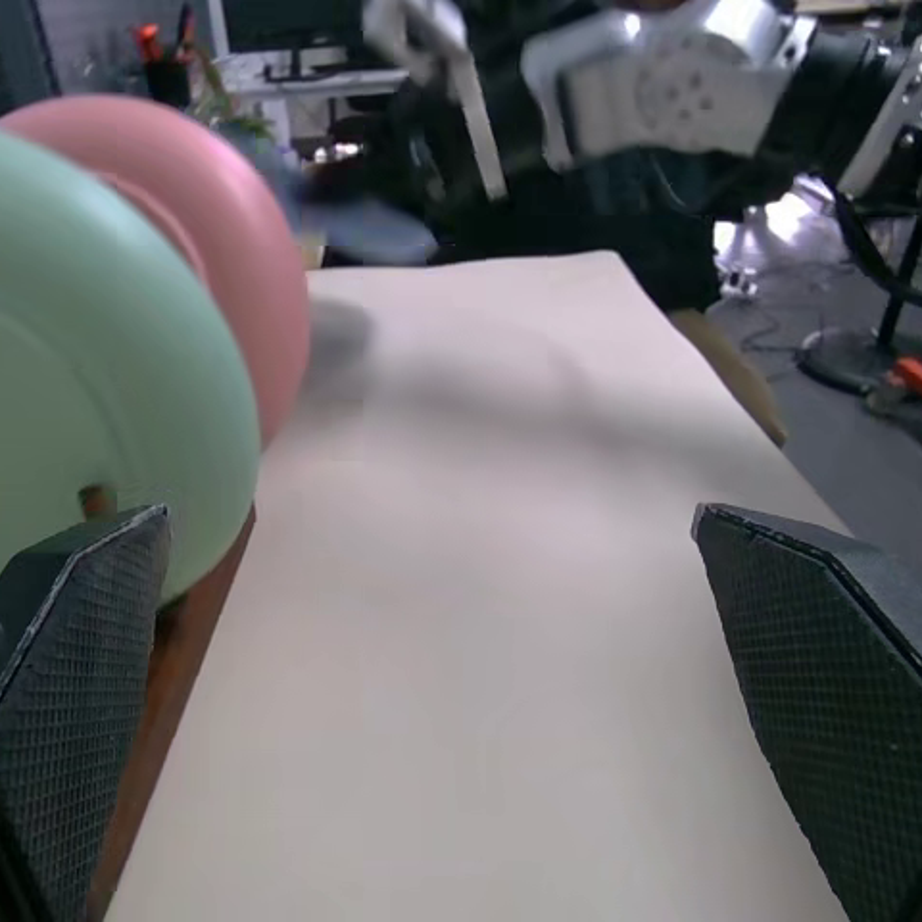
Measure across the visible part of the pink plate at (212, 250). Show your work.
Actual span ~ 14.4 cm
Endpoints: (83, 96), (306, 362)
Span in pixels = sqrt((306 - 83)**2 + (362 - 96)**2) = 347 px
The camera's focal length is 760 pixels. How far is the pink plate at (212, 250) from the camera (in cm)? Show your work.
Distance = focal length * actual span / span in pixels = 760 * 14.4 / 347 = 31.5 cm
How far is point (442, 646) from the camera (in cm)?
28.9
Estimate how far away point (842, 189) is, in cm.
35.0
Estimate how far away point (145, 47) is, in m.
1.163
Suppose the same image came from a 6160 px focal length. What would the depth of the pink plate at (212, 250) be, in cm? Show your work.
Distance = focal length * actual span / span in pixels = 6160 * 14.4 / 347 = 255.6 cm
